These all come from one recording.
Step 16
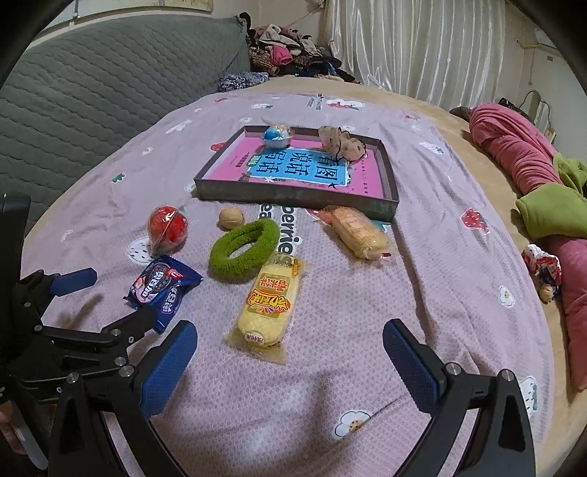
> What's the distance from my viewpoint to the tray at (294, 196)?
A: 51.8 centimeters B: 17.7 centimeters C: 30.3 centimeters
C
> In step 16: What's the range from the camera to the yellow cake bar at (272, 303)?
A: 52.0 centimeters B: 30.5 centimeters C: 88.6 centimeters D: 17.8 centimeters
D
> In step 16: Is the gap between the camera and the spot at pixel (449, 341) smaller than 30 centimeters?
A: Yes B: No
A
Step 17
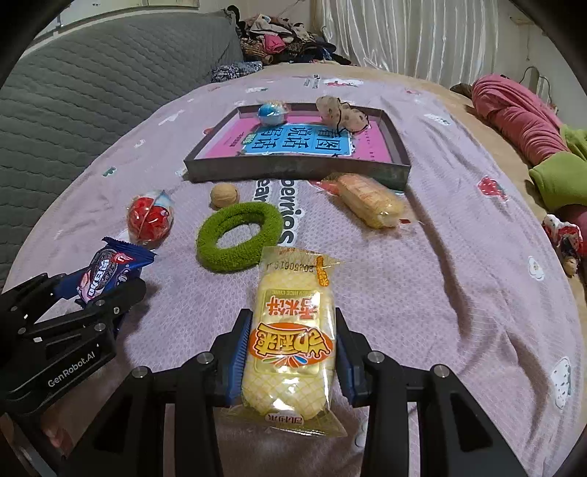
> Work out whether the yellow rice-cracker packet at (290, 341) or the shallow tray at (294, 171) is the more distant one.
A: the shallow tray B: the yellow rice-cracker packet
A
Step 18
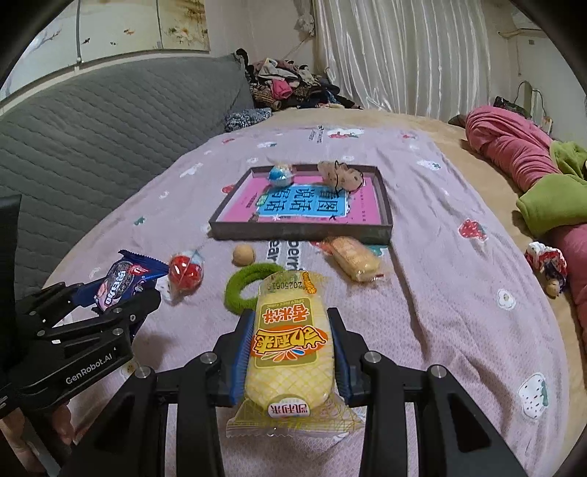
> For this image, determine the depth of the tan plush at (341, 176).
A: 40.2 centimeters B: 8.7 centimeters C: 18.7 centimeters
A
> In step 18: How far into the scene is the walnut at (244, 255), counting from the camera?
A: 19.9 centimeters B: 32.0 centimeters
B
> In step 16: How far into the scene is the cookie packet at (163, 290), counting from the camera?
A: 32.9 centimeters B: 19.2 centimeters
B
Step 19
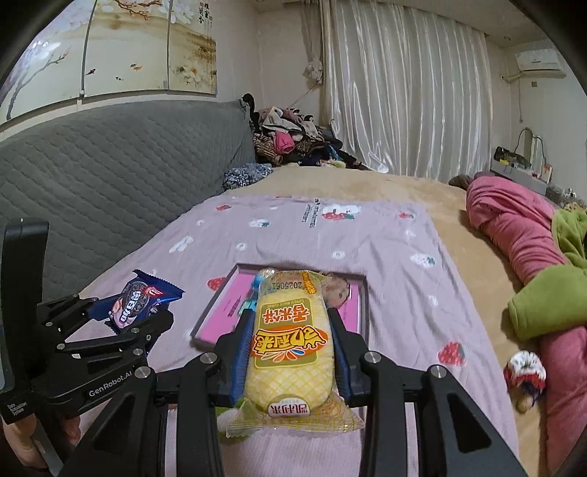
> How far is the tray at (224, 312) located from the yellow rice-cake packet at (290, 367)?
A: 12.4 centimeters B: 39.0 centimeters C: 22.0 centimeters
B
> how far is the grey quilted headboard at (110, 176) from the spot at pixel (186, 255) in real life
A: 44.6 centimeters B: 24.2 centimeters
A
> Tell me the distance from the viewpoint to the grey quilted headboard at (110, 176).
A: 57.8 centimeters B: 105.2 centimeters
A
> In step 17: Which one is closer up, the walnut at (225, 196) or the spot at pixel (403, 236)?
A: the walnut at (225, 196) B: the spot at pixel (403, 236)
B
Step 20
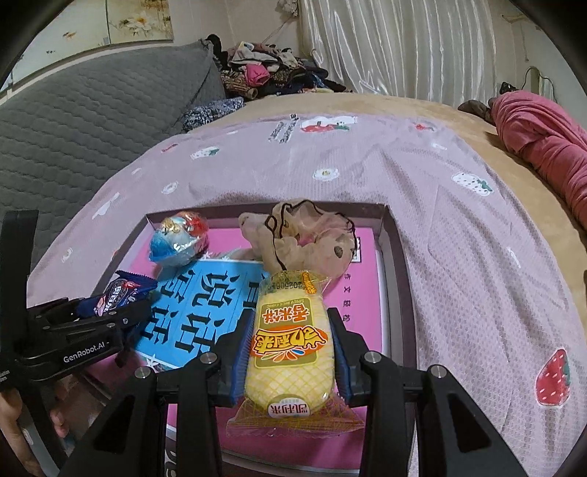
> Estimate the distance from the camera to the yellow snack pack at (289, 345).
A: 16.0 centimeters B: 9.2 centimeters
B
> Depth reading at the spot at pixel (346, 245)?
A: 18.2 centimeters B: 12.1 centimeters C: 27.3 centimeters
A
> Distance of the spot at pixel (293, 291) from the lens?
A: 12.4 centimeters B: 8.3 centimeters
A
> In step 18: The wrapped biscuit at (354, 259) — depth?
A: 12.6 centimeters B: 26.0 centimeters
B
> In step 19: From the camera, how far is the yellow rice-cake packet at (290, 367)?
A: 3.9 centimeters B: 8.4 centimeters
B
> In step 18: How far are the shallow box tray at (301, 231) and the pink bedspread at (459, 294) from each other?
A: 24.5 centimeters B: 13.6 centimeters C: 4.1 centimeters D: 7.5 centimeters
A
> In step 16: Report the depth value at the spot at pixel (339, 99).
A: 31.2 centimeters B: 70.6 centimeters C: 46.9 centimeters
B
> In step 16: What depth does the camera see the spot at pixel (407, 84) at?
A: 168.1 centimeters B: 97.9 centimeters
A
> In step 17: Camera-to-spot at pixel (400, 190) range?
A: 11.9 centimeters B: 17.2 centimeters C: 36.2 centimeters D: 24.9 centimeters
D
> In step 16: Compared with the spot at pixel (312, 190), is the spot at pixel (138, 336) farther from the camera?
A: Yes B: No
B
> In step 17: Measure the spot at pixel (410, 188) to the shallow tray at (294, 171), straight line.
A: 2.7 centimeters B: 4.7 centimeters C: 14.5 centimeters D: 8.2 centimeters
C
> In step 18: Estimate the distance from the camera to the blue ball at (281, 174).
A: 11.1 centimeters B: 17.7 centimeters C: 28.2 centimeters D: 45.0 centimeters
D
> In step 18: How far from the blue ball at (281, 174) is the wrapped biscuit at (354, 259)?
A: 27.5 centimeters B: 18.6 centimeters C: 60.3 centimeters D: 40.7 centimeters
A
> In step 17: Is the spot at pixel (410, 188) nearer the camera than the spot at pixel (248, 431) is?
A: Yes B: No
B
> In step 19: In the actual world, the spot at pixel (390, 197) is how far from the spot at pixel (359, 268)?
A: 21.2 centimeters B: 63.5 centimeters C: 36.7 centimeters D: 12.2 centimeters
B
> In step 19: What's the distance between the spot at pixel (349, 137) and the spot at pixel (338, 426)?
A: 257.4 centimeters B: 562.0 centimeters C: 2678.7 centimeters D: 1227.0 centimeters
A
